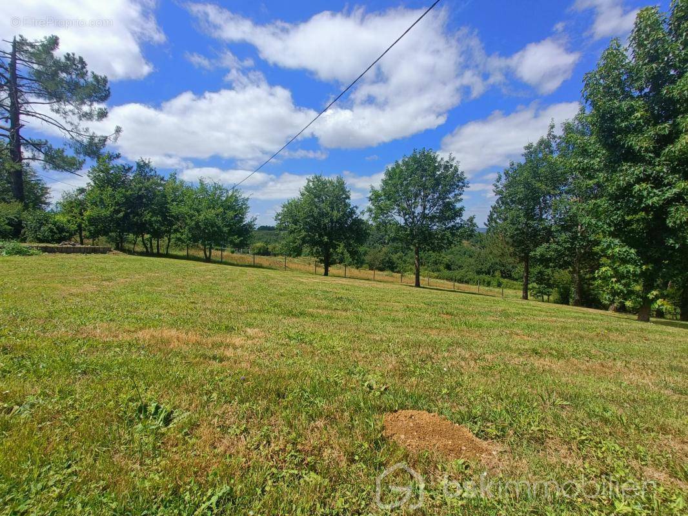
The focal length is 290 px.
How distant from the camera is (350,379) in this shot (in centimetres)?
325

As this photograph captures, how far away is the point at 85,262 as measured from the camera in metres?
14.1

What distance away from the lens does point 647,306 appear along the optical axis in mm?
12375

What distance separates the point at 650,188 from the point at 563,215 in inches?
512

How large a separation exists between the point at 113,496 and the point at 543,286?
31345mm

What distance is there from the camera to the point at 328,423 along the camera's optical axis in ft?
7.96

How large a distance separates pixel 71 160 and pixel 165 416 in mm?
32914

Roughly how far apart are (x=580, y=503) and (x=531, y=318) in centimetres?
795

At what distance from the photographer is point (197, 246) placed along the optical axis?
1401 inches

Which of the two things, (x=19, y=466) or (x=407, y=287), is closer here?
(x=19, y=466)

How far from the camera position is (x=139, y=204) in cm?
3027

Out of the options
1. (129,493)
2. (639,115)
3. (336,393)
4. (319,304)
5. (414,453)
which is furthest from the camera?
(639,115)

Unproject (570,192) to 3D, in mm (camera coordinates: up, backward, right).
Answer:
(4960, -21625, 17129)

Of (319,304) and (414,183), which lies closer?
(319,304)

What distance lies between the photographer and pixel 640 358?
4.89 meters

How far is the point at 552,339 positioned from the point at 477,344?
6.58ft

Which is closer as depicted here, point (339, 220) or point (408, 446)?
point (408, 446)

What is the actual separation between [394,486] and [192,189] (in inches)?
1452

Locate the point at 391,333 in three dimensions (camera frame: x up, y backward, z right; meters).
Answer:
(-1.42, -5.41, 0.90)

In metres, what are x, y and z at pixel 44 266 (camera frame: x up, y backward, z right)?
(-0.33, -11.68, -12.23)

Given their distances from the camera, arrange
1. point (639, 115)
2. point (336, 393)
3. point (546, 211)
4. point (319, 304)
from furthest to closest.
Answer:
point (546, 211), point (639, 115), point (319, 304), point (336, 393)

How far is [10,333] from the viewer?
390 cm

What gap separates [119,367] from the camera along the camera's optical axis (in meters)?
3.13
